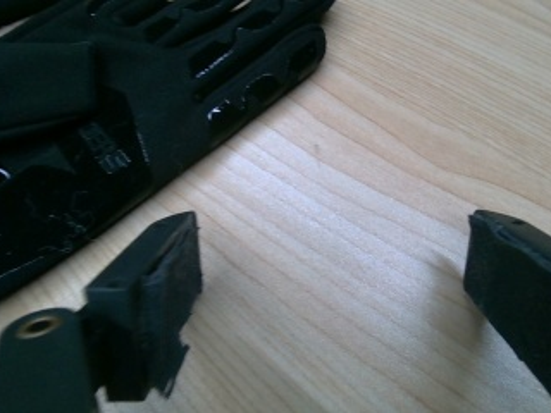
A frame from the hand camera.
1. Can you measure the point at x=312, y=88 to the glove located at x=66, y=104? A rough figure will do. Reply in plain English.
That's roughly 3 in.
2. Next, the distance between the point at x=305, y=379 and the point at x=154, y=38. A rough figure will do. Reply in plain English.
~5 in
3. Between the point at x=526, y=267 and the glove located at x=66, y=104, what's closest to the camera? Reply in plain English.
The point at x=526, y=267 is closest.
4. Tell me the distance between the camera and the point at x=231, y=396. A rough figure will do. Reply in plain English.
About 4 in from the camera.
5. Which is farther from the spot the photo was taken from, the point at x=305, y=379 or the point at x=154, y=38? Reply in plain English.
The point at x=154, y=38 sits farther back.
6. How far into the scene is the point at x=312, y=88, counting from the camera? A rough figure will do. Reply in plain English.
Approximately 6 in.
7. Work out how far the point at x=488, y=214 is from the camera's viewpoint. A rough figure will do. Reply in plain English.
Its depth is about 3 in.
